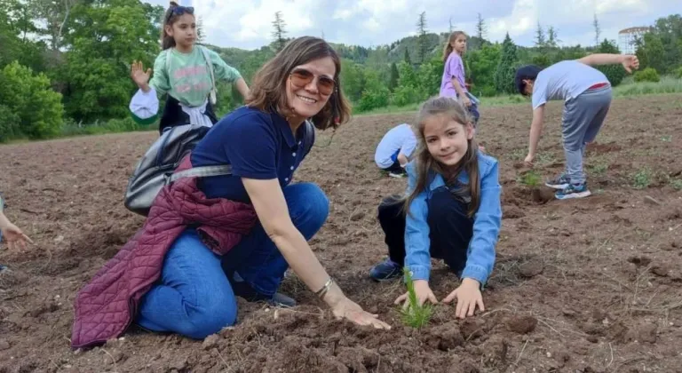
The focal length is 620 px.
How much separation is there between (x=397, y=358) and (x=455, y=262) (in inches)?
37.8

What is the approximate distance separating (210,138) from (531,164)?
4835mm

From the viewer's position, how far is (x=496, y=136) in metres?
9.55

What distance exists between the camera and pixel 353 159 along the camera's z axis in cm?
837

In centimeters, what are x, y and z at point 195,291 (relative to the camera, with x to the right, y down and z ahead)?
(-61, 44, 260)

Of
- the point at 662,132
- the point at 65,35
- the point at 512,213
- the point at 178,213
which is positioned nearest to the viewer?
the point at 178,213

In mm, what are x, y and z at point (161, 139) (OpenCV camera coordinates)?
(-956, -248, 3277)

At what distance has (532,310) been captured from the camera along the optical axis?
2.66m

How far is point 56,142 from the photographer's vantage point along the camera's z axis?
15.8 metres

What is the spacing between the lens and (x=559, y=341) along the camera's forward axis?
2.38m

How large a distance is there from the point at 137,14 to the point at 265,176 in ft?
124

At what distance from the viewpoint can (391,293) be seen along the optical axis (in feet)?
9.82

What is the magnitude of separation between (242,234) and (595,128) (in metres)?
3.85

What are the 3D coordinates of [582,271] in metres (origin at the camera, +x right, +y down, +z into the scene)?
(1.25, 0.44, 3.21)

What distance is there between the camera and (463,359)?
2.22 metres

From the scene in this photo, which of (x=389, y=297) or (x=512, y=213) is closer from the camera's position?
(x=389, y=297)

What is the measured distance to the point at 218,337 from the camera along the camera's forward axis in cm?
246

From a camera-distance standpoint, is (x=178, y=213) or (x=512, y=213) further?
(x=512, y=213)

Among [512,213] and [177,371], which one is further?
[512,213]

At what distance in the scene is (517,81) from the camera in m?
5.99

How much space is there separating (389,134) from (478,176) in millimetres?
4211

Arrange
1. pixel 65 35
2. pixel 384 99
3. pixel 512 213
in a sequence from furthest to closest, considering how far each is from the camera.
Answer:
1. pixel 65 35
2. pixel 384 99
3. pixel 512 213

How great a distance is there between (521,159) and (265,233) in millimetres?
5047
